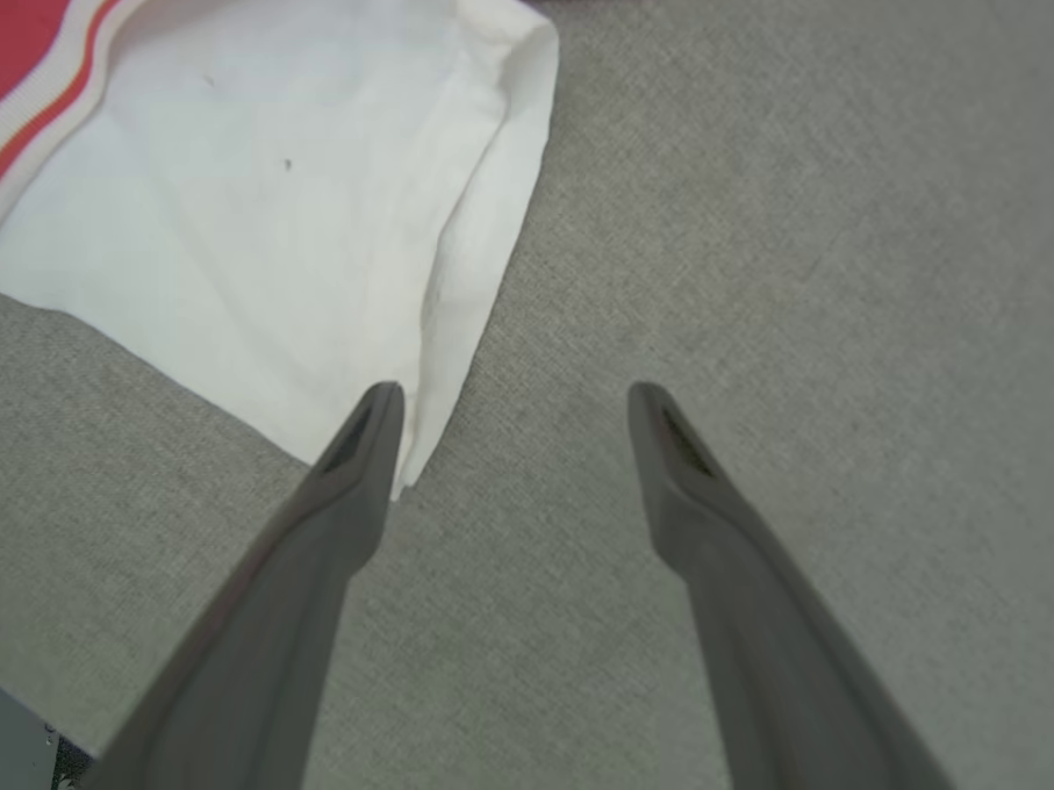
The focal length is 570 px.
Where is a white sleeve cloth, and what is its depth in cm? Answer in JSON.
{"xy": [265, 222], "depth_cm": 14.6}
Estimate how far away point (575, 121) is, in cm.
16.0
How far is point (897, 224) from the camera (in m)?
0.183
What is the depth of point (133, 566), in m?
0.153
